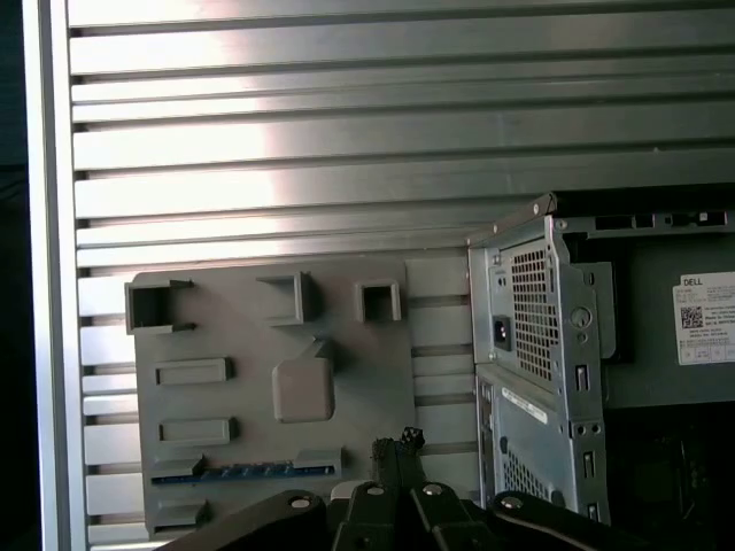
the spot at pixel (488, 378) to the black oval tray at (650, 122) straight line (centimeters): not in the image
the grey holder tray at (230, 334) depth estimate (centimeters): 36.0
